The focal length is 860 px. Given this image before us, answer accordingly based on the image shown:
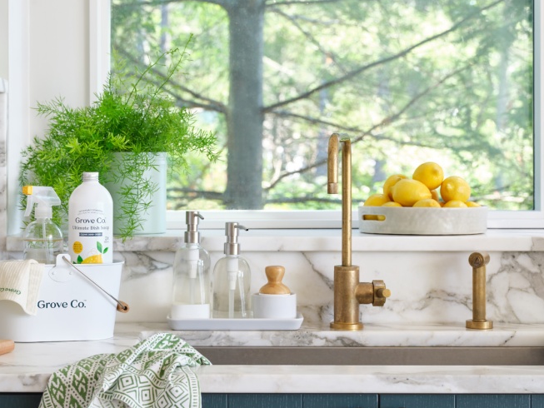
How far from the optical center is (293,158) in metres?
2.20

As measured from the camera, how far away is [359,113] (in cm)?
220

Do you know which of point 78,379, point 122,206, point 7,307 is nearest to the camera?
point 78,379

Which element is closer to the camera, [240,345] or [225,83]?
[240,345]

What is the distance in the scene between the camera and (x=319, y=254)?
6.55ft

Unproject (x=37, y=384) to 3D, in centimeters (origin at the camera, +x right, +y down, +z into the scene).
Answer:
(-38, 29, 137)

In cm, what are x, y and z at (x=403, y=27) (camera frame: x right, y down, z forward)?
(33, -44, 219)

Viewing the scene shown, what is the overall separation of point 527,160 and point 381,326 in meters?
0.62

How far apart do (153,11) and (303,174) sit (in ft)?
1.86

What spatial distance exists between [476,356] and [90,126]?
0.98 m

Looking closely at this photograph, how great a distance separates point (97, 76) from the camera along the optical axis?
2105 mm

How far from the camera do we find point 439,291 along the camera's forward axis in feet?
6.60

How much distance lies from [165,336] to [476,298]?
28.8 inches

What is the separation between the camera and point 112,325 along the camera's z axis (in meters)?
1.72

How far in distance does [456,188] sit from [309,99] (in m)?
0.43

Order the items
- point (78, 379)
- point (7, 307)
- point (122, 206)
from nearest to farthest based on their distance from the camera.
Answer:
point (78, 379) → point (7, 307) → point (122, 206)

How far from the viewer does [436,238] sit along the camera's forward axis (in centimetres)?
198

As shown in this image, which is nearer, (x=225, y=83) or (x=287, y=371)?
(x=287, y=371)

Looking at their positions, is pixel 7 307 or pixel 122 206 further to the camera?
pixel 122 206

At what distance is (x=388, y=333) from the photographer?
1.88 m

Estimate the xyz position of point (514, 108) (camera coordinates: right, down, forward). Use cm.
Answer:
(60, -24, 222)

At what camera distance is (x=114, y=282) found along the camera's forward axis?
1.70m

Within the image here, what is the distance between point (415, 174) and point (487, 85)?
335mm
